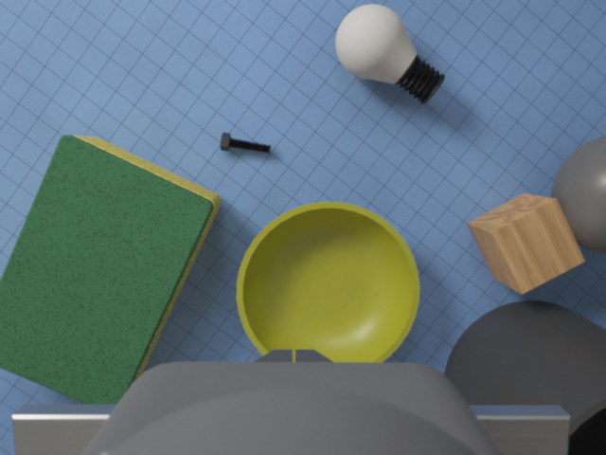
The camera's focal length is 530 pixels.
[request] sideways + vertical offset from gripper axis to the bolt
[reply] 2.6 centimetres left and 6.9 centimetres up, roughly.
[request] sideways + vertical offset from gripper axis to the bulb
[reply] 4.0 centimetres right and 10.9 centimetres up, roughly.
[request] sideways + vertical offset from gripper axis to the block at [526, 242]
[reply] 10.7 centimetres right and 2.5 centimetres up, roughly.
